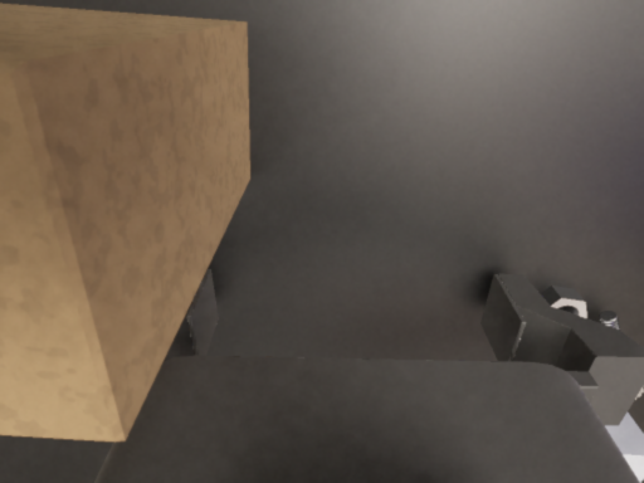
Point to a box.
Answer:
[108,203]

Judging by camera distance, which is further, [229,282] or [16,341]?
[229,282]

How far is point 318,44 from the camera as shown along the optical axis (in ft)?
0.397

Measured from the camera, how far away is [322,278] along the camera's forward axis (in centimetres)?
16.2

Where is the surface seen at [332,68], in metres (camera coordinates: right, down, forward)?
(0.003, -0.052, 0.124)

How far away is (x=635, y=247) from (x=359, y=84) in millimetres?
118

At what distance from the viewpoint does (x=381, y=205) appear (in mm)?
146

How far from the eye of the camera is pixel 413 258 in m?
0.156

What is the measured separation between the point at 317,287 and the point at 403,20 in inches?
3.79

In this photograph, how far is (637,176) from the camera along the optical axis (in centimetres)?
13.9

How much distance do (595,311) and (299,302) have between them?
0.390ft

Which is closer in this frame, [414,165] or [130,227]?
[130,227]

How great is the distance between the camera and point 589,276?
0.158 meters

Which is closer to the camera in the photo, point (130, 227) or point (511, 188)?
point (130, 227)

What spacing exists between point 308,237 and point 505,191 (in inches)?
2.76

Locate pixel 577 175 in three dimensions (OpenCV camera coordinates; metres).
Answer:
(0.086, -0.022, 0.139)

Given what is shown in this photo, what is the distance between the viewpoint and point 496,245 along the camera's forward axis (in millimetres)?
153

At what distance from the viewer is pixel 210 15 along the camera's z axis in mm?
118
